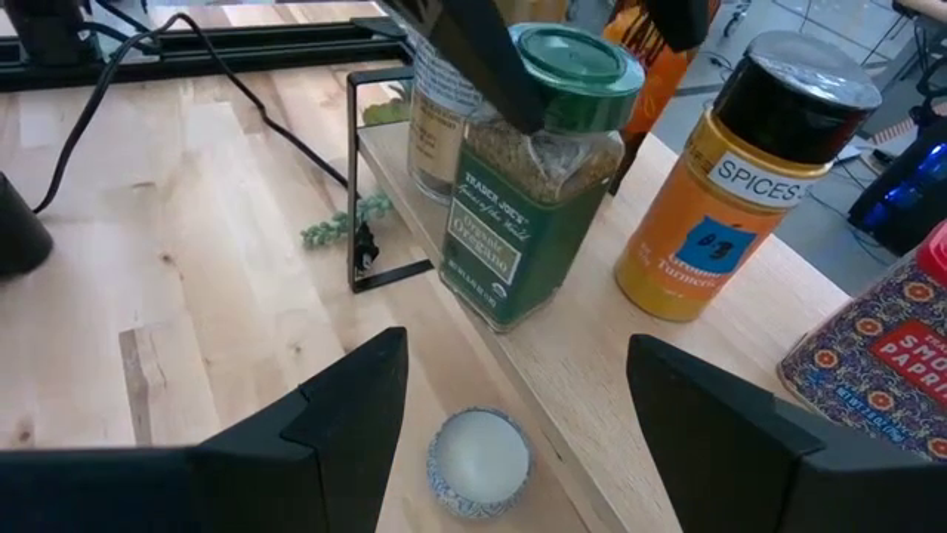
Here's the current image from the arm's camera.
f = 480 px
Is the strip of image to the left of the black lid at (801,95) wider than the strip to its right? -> Yes.
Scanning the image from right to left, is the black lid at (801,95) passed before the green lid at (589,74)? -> Yes.
